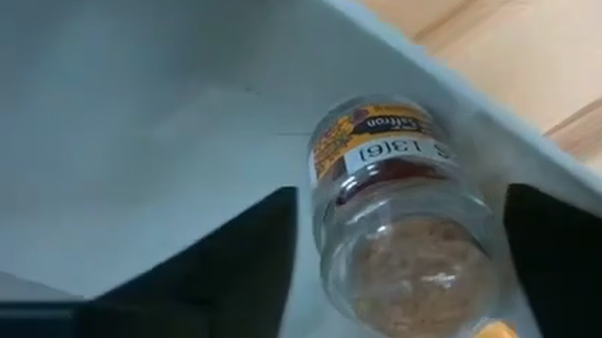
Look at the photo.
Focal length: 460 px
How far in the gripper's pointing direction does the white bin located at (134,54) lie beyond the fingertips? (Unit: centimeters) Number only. 2.3
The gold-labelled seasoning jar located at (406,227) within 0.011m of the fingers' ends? no
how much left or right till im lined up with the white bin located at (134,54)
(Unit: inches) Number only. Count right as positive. -2.7
